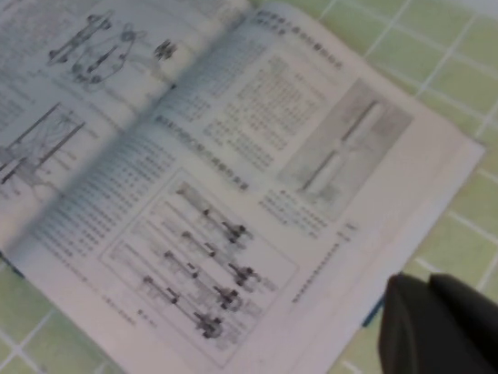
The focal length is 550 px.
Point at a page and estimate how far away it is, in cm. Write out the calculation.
Position in the image: (232, 242)
Endpoints: (150, 116), (364, 316)
Span in the image = √((364 - 150)² + (316 - 116)²) = 293 px
True span ≈ 19.9 cm
Depth = focal length × true span / span in the image = 550 × 19.9 / 293 = 37.4 cm
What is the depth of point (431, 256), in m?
0.36
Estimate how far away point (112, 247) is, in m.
0.37
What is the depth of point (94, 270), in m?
0.36
